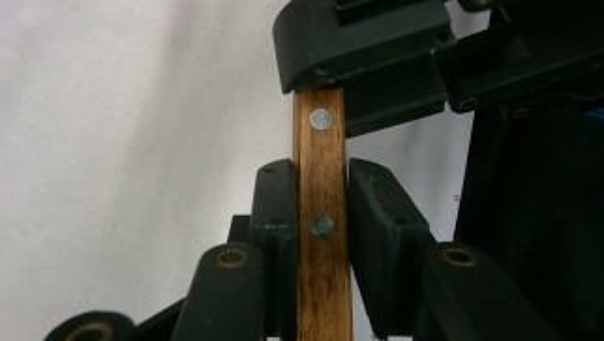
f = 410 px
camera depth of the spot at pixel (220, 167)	17 centimeters.
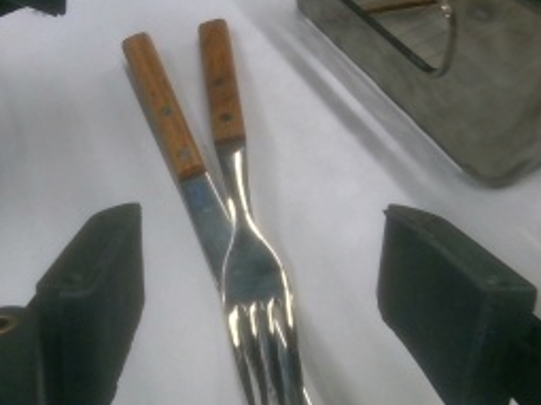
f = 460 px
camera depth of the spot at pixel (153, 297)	17 centimeters.
